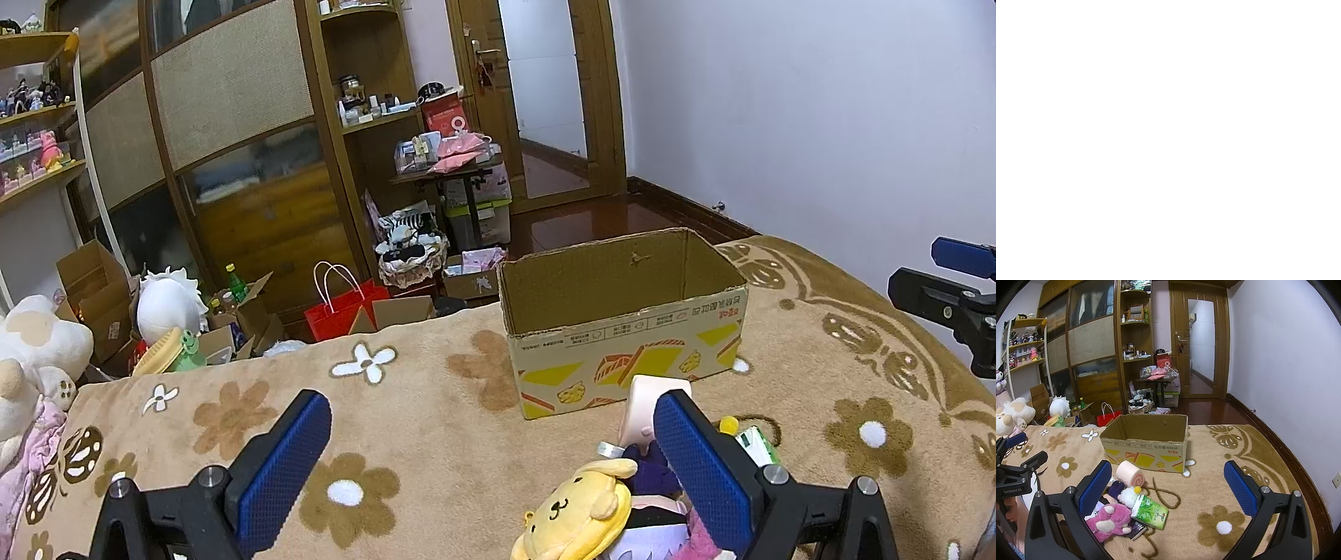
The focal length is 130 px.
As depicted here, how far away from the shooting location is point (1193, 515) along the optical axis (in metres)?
0.242

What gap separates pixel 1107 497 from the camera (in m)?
0.250

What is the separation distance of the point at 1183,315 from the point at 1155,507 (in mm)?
2135

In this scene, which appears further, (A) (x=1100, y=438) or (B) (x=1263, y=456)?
(B) (x=1263, y=456)

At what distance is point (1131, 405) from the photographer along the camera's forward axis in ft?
4.628

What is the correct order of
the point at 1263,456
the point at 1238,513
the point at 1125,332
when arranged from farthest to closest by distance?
1. the point at 1125,332
2. the point at 1263,456
3. the point at 1238,513

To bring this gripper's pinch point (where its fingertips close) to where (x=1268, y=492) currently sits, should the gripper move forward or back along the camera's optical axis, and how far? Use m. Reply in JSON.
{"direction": "back", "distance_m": 0.074}

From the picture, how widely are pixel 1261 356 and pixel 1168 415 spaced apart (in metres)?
1.432

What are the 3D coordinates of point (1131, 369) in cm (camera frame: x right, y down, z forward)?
(-44.2, -65.6, 149.1)

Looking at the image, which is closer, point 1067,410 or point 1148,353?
point 1067,410

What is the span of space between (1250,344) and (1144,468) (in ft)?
5.926

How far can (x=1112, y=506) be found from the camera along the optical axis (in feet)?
0.654

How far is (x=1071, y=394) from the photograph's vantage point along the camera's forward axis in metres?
1.487

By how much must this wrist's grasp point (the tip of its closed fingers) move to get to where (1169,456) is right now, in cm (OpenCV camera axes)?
(0.2, 4.9, 20.1)

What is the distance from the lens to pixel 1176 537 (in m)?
0.201

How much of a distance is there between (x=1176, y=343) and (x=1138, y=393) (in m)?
0.956

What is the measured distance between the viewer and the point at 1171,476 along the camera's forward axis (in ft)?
1.153

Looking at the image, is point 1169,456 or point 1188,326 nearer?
point 1169,456

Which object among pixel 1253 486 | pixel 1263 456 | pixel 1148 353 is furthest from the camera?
pixel 1148 353

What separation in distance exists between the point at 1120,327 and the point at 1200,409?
1.443 metres

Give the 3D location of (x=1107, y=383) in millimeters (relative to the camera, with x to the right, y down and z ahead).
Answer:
(-732, -472, 1431)

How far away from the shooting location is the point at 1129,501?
0.232 metres

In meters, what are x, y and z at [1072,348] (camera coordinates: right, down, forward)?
(-1.142, -0.888, 1.096)

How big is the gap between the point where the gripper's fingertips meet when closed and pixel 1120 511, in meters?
0.173

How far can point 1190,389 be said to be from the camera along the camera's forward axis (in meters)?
2.114

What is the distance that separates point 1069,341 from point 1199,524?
75.83 inches

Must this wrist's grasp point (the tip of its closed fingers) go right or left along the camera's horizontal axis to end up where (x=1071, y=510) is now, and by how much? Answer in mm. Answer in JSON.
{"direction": "left", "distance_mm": 51}
